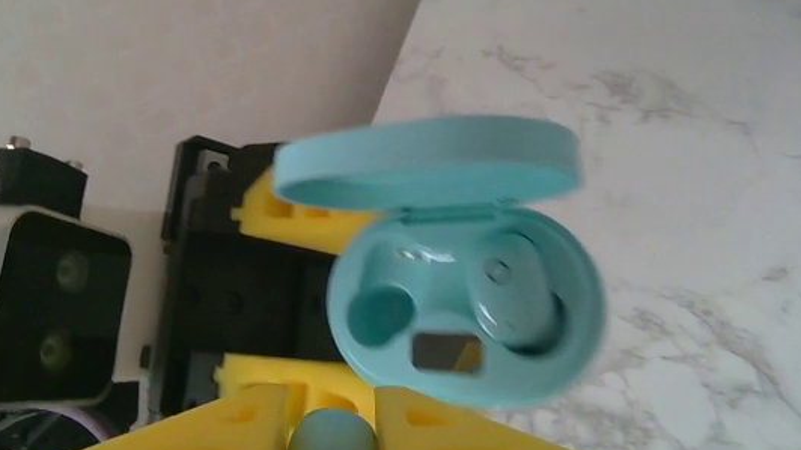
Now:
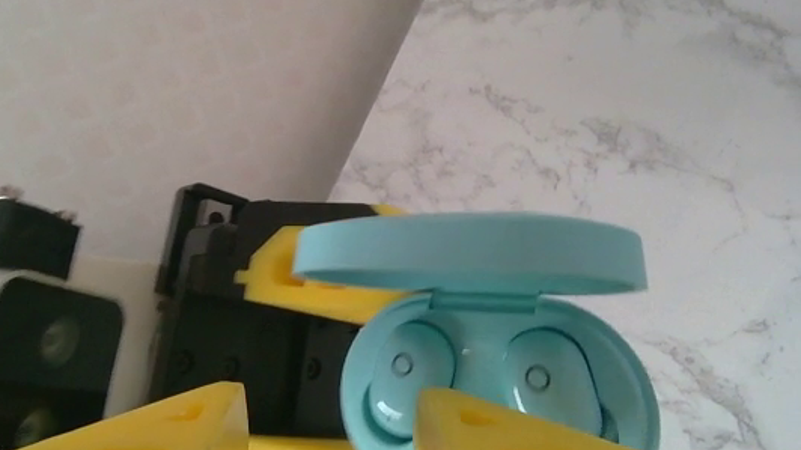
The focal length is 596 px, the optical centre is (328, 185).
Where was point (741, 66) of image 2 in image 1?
[756, 1]
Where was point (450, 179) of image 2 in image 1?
hidden
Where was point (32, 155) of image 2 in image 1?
[60, 146]
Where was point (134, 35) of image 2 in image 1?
[148, 23]
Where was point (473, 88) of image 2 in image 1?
[486, 49]
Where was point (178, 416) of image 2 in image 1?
on the gripper
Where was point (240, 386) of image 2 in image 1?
on the gripper
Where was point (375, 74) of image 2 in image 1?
[394, 45]
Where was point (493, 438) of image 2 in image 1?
on the gripper
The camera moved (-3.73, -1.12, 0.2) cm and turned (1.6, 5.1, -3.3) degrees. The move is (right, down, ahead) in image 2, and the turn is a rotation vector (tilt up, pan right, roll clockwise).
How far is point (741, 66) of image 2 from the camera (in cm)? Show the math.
Same point in image 1: (756, 1)
Lens distortion: small
With the camera's turn undone = (756, 1) rotated by (-1.6, -5.1, 3.3) degrees = (686, 51)
Shift in x = 686 - 741 = -55 px
Pixels from centre = 686 - 328 = 358 px
Depth = (focal length * move right - pixels from centre * move ahead) / shift = (596 * (-3.73) - 358 * 0.2) / (-55) = (-2223.08 - 71.6) / (-55) = -2294.68 / (-55) = 41.7 cm
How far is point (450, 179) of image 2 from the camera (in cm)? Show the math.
Same point in image 1: hidden, so can't triangulate
Depth: about 59.4 cm
